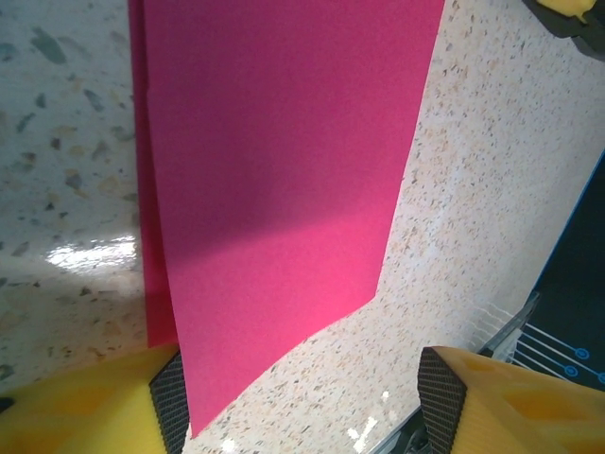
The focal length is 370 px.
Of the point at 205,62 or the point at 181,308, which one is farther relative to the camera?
the point at 181,308

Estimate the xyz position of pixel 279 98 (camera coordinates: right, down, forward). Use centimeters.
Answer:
(-0.6, -3.1, 8.8)

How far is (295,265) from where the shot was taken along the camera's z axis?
11.8cm

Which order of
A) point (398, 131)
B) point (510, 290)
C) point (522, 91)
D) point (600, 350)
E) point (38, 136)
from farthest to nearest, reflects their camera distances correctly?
point (600, 350) → point (510, 290) → point (522, 91) → point (398, 131) → point (38, 136)

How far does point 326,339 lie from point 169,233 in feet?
0.318

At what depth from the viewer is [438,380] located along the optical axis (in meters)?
0.083

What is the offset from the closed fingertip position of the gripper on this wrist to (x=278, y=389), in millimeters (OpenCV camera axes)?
(-11, 31, 54)

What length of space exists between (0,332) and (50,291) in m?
0.011

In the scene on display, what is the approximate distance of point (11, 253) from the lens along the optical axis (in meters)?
0.064

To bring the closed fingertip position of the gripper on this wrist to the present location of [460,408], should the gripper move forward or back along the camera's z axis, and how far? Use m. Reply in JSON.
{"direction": "back", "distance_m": 0.021}

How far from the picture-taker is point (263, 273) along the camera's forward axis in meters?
0.110

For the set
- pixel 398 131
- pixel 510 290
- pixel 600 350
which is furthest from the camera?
pixel 600 350

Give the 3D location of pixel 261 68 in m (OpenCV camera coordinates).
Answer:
(-0.009, -0.035, 0.081)

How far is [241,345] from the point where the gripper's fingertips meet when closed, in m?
0.032

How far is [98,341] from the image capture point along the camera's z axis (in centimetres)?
8.3

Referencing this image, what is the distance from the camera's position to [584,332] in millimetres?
560

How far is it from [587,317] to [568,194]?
25.9 centimetres

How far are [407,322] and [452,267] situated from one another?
0.155 feet

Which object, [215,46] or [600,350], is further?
[600,350]

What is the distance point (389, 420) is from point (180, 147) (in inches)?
11.21

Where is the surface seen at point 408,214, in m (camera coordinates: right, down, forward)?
(0.047, -0.005, 0.161)

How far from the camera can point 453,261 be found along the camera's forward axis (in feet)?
0.756

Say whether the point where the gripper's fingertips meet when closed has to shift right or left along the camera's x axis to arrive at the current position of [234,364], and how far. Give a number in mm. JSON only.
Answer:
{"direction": "left", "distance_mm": 23}

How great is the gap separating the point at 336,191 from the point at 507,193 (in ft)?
0.605

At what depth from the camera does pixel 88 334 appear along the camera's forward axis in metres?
0.080

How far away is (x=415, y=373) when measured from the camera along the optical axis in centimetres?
28.0

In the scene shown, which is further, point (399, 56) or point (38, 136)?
point (399, 56)
